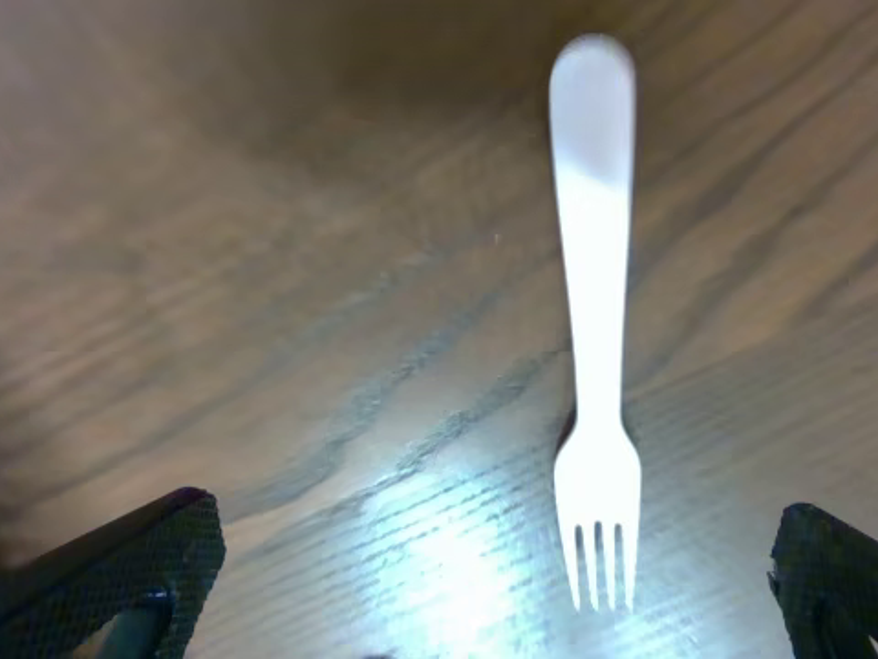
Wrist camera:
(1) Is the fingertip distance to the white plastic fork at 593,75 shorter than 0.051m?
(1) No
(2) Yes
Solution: (1) No
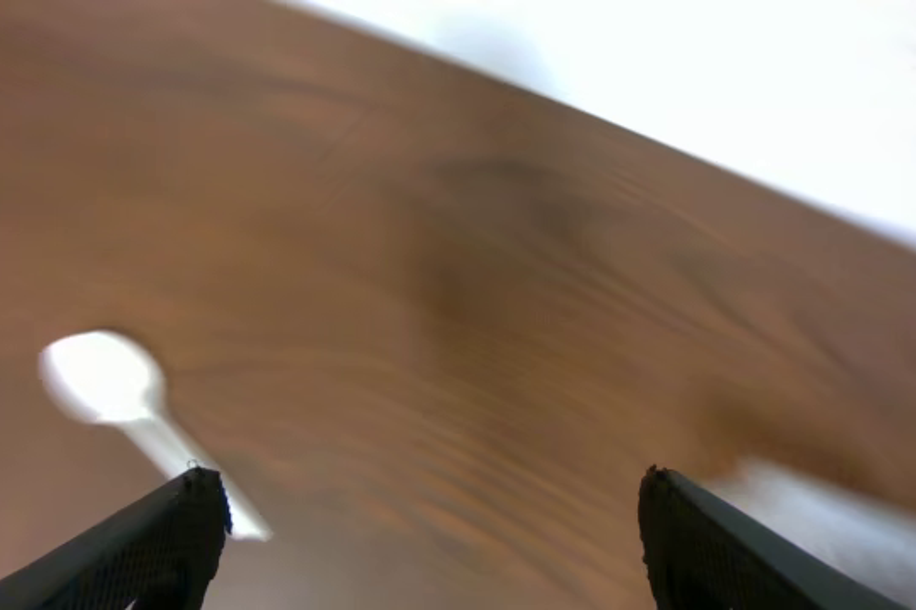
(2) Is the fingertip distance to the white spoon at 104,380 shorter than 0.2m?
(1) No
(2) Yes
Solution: (1) No
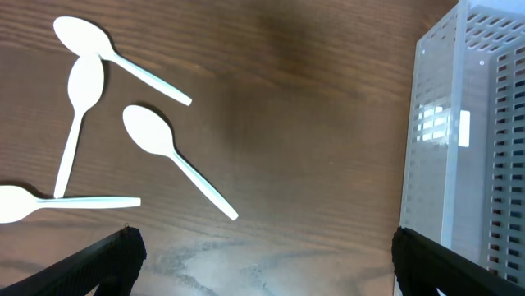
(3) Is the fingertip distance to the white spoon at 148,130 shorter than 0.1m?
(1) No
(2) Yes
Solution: (1) No
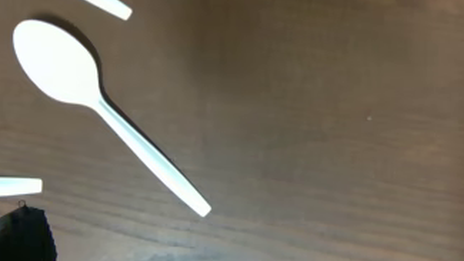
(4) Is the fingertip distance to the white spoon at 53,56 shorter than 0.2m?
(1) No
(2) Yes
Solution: (1) No
